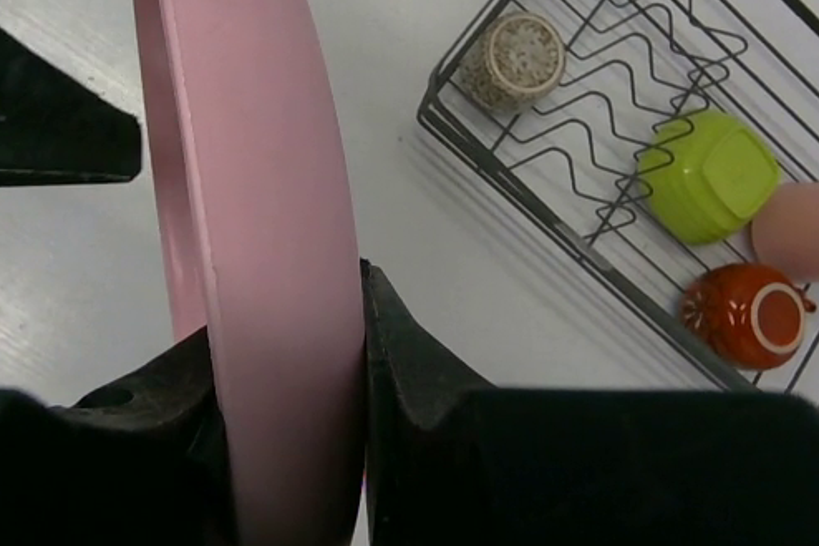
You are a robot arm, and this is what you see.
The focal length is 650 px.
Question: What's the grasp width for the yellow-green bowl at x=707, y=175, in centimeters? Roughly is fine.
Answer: About 10 centimeters across.

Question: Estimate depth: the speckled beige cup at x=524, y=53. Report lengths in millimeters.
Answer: Close to 475 millimeters.

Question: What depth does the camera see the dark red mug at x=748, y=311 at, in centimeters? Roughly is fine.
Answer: Its depth is about 47 centimeters.

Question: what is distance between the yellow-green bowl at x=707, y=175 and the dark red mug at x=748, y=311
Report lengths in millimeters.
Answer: They're about 104 millimeters apart.

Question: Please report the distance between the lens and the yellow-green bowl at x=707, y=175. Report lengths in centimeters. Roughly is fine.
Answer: About 49 centimeters from the camera.

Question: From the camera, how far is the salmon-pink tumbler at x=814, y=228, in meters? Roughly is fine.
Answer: The depth is 0.50 meters.

